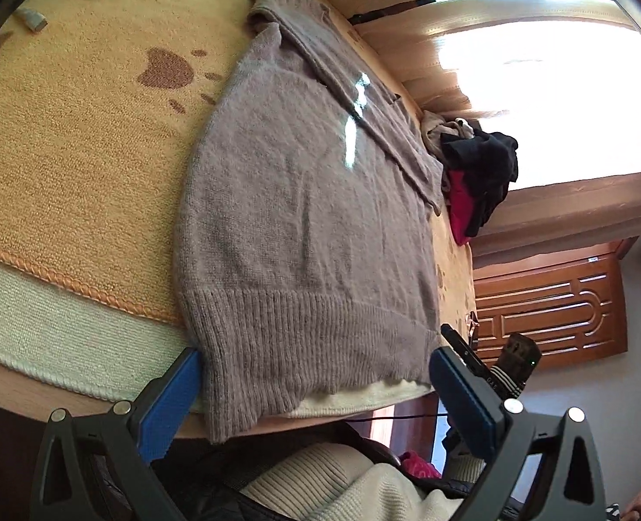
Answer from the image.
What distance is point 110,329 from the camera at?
Close to 7.9 centimetres.
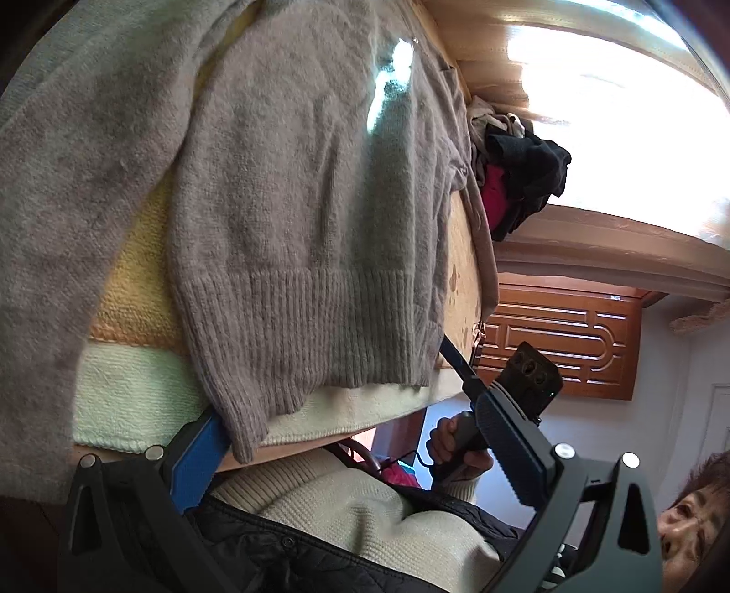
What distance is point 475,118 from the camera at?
Close to 46.5 centimetres.
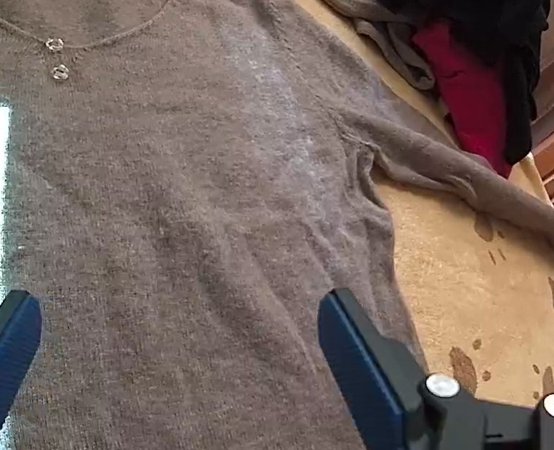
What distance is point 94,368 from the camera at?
Close to 15.0 centimetres.
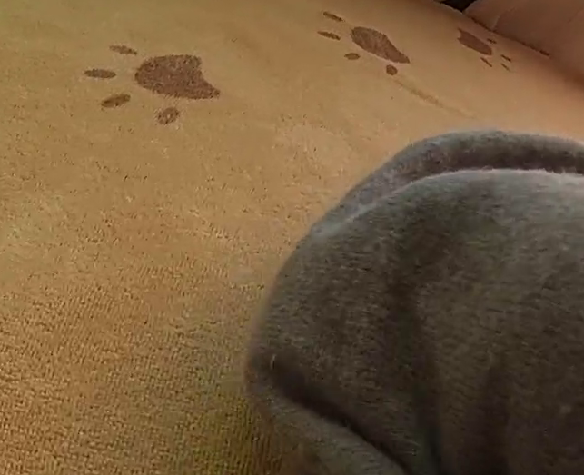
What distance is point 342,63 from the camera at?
Close to 32.3 centimetres.
